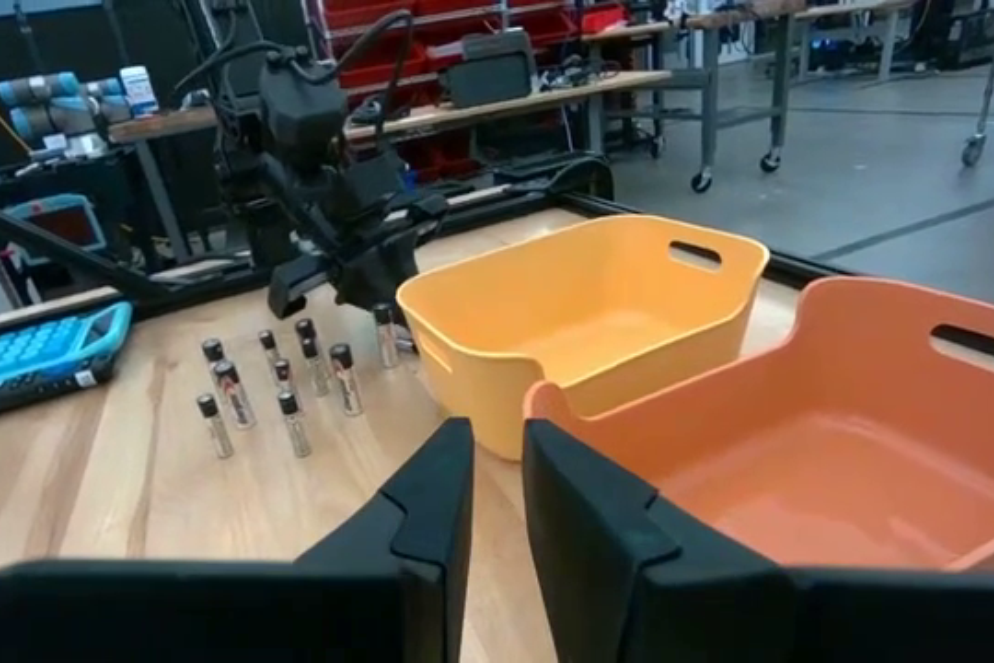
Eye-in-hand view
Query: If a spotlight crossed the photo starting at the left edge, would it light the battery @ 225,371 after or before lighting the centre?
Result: Before.
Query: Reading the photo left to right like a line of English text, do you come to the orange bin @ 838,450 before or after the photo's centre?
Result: After.
